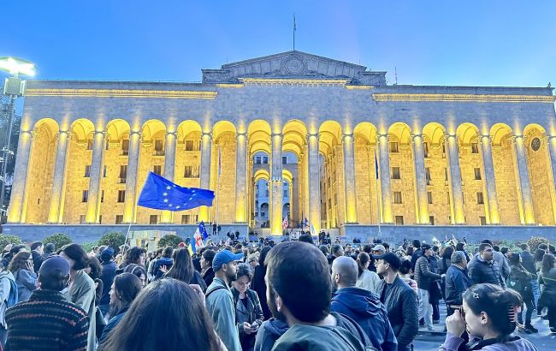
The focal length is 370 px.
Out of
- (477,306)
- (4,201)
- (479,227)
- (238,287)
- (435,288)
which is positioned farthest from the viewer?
(4,201)

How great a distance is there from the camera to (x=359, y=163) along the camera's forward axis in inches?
1671

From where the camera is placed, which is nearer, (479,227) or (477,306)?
(477,306)

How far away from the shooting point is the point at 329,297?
2.12 m

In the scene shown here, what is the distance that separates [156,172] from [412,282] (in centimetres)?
3821

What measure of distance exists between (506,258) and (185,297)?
449 inches

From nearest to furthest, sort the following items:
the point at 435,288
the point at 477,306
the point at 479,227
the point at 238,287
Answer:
the point at 477,306 < the point at 238,287 < the point at 435,288 < the point at 479,227

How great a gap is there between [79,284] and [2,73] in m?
51.8

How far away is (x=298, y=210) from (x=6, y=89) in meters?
41.1

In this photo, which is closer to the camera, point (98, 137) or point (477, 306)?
point (477, 306)

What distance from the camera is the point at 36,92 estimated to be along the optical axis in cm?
3678

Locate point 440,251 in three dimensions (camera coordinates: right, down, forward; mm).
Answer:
(6145, 2870, 14141)

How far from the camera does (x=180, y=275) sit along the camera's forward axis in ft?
16.9

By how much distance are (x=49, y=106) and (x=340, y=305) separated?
41.4 metres

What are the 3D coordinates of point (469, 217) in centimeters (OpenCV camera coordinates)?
(2101, 465, 4100)

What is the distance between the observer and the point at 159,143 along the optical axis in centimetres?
4166

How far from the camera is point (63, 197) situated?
35625 millimetres

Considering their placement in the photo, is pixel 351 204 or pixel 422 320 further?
pixel 351 204

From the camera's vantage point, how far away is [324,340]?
5.66 ft

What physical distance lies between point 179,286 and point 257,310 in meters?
3.51

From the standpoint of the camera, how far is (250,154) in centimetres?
4644

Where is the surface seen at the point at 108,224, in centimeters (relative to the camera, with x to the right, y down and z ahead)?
(-1549, 449, 3403)

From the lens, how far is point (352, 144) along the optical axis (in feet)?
124
